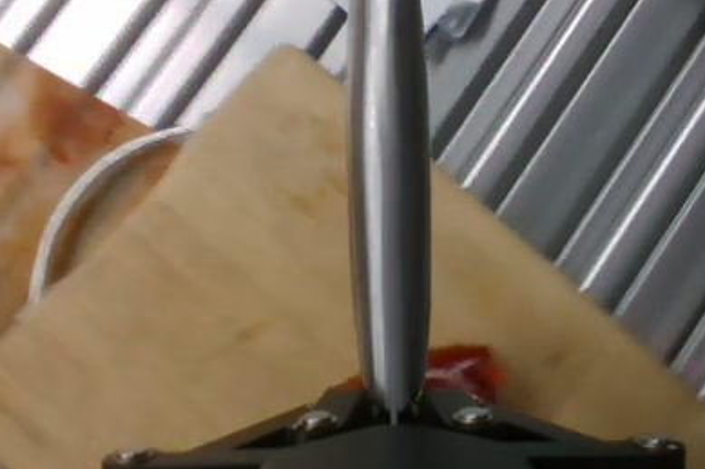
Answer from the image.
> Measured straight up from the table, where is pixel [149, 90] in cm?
Roughly 0.0 cm
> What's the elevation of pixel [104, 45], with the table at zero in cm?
Roughly 0.0 cm
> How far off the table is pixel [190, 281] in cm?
Roughly 1.7 cm
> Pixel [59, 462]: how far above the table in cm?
Roughly 1.7 cm
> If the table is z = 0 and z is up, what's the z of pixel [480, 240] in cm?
Roughly 1.7 cm
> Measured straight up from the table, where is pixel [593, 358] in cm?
Roughly 1.6 cm
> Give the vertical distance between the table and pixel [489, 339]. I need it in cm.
Roughly 1.7 cm
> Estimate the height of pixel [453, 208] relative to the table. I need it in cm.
Roughly 1.6 cm
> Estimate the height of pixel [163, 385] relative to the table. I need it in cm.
Roughly 1.7 cm
